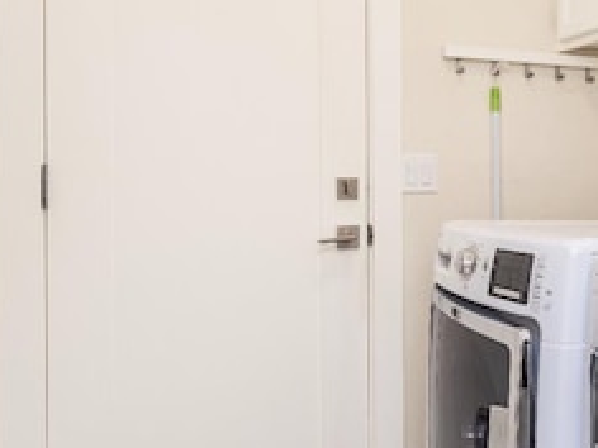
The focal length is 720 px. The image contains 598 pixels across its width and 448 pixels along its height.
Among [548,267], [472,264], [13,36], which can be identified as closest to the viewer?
[548,267]

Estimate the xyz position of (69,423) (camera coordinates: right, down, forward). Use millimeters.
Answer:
(-534, 491, 2096)

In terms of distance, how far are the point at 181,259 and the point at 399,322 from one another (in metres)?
0.64

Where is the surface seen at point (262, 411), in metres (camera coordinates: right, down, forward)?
(-0.07, 0.52, 2.18)

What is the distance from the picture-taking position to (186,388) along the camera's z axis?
2146 millimetres

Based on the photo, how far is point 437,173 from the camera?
2.21m

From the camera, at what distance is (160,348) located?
6.96 ft

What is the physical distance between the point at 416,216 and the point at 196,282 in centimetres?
65

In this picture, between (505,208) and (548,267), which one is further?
(505,208)

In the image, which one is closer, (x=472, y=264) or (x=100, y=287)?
(x=472, y=264)

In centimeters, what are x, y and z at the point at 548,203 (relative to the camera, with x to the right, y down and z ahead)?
(84, -6, 230)

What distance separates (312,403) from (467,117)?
98cm

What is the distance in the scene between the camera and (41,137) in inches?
79.5

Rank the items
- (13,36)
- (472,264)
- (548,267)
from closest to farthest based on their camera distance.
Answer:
(548,267), (472,264), (13,36)

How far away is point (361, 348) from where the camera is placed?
2.22 meters

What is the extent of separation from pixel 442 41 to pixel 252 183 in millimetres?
724

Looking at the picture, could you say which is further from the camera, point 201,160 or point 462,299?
point 201,160

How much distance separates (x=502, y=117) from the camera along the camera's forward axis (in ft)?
7.37

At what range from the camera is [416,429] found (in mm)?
2246

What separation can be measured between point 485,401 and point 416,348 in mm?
725

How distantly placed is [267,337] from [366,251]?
36 centimetres

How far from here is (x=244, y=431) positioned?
2180mm

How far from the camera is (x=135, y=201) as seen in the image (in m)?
2.08
